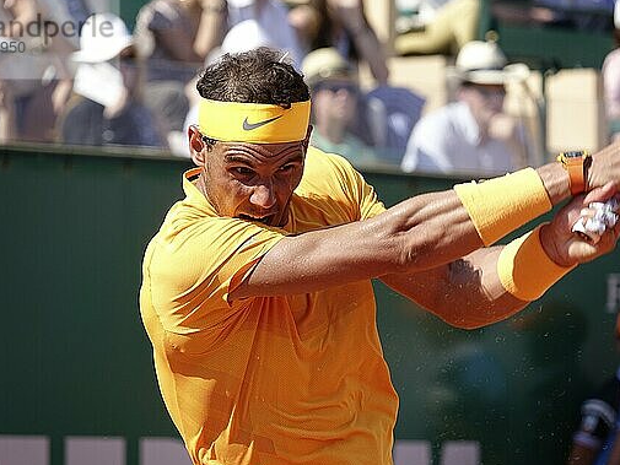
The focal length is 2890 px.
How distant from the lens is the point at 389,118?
519 inches

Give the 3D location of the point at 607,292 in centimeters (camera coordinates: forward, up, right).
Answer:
(1405, -29, 144)

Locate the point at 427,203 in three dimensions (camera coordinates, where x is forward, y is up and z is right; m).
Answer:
(6.80, 0.07, 0.28)

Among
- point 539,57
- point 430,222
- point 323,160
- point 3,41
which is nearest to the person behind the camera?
point 430,222

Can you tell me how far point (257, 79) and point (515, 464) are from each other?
6432mm

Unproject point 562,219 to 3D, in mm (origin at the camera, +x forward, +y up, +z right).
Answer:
(7009, 33, 614)

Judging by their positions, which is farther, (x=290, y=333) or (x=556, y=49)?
(x=556, y=49)

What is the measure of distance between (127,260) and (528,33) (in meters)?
4.26

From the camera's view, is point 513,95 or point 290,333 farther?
point 513,95

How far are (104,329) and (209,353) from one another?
5.33 metres

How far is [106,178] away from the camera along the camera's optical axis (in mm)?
12451

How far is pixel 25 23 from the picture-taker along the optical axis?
12404 millimetres

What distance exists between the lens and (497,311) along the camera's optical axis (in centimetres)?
758

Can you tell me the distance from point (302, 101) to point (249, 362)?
2.18 ft

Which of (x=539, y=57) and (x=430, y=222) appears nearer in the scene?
(x=430, y=222)

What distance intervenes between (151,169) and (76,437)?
1.21 m

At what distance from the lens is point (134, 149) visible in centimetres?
1248

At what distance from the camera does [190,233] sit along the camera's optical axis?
6.98 metres

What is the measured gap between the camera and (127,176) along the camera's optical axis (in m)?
12.5

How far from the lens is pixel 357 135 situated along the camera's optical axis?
42.9ft

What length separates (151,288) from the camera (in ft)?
23.6

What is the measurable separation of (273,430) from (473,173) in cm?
644

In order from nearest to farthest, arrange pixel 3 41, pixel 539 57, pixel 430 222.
pixel 430 222 → pixel 3 41 → pixel 539 57
